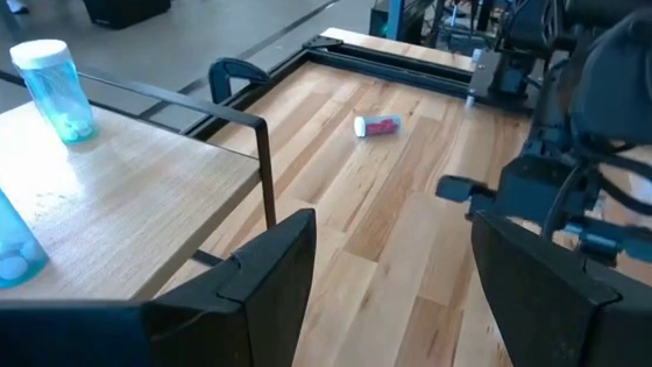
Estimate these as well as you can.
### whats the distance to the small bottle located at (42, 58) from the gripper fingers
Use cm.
23.9 centimetres

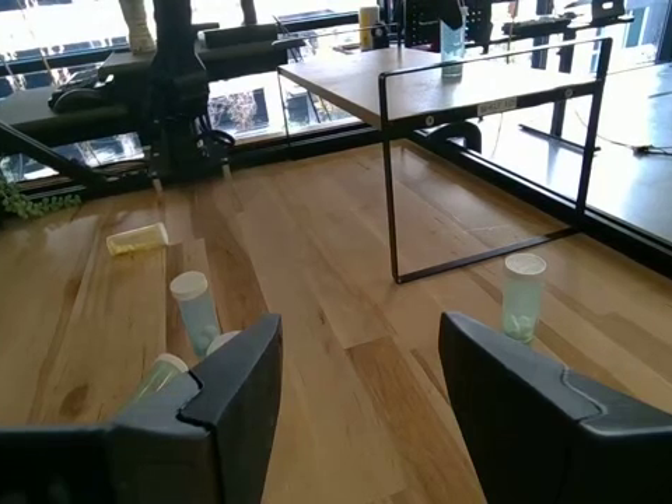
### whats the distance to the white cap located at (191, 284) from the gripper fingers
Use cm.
24.7 centimetres

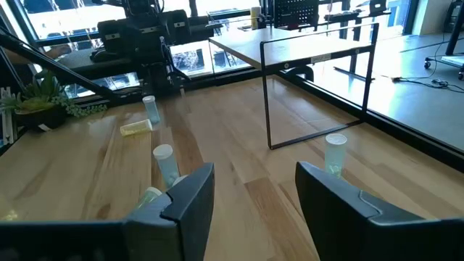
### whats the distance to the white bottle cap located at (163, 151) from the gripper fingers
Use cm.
25.1 centimetres

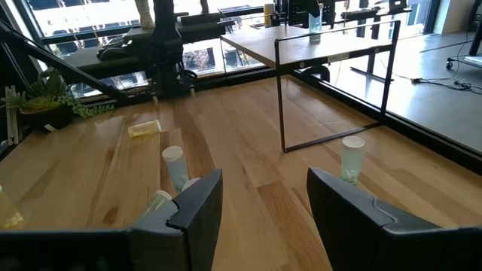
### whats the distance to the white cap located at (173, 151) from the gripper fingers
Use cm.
25.1 centimetres

